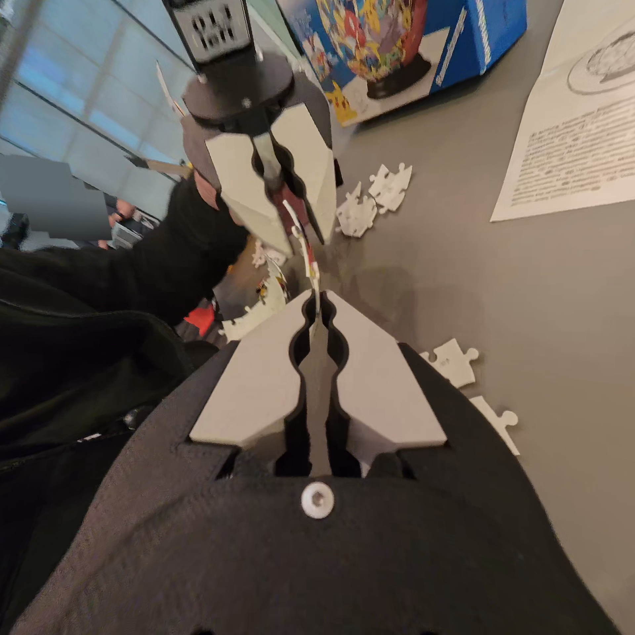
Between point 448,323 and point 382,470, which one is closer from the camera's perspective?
point 382,470

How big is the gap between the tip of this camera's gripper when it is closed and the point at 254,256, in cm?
33.5

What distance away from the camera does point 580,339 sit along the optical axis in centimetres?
10.8

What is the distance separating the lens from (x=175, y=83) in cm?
404.5

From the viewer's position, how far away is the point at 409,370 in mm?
83

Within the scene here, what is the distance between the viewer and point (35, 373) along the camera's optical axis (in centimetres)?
23.0

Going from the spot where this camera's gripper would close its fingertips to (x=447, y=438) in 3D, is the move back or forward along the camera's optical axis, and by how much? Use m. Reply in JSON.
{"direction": "back", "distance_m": 0.088}

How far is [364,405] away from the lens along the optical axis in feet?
0.24

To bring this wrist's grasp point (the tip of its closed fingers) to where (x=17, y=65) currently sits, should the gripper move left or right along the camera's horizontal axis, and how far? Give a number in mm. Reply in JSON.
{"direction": "left", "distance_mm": 3725}

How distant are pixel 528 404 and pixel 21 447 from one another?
0.31m

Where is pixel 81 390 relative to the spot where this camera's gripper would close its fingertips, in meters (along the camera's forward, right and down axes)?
(0.086, -0.211, 0.080)

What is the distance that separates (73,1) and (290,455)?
590.7 centimetres

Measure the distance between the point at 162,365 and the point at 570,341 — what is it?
0.33 metres

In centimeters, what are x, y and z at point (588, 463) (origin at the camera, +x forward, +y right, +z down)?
(9.5, 9.6, 5.2)

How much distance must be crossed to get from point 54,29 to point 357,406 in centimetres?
587.3

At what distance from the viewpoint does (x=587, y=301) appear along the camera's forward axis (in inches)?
4.38

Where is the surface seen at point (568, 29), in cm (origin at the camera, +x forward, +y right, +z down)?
(16.4, 15.5, -17.7)

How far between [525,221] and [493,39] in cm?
14.4

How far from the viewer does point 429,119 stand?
0.774 feet

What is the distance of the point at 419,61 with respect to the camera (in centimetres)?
21.3

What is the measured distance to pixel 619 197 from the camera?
11.6cm

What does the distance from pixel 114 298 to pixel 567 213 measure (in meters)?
0.47

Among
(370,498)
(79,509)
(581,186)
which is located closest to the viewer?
(370,498)

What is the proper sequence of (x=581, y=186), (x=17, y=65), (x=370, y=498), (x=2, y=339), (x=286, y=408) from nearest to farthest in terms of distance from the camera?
(x=370, y=498) → (x=286, y=408) → (x=581, y=186) → (x=2, y=339) → (x=17, y=65)

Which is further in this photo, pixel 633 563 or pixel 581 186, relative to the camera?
pixel 581 186

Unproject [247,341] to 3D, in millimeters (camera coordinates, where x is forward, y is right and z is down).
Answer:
(95, -25, 8)
